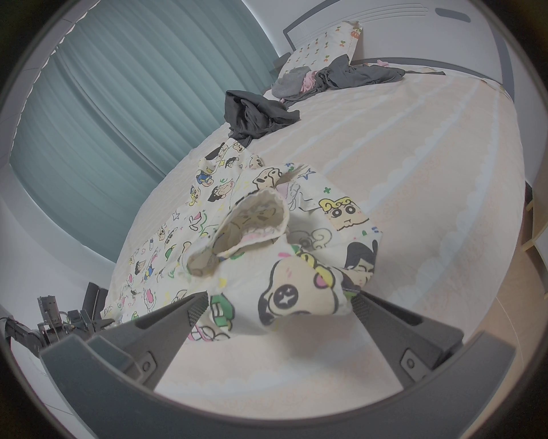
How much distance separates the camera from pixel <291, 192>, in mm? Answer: 175 millimeters
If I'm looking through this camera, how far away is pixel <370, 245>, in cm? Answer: 10.1 centimeters
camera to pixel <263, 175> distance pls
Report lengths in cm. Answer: 19.1 centimeters
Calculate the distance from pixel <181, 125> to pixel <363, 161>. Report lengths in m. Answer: 1.584 meters
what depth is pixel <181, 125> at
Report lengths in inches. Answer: 43.5 inches
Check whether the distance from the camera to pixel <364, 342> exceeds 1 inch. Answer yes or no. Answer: Yes
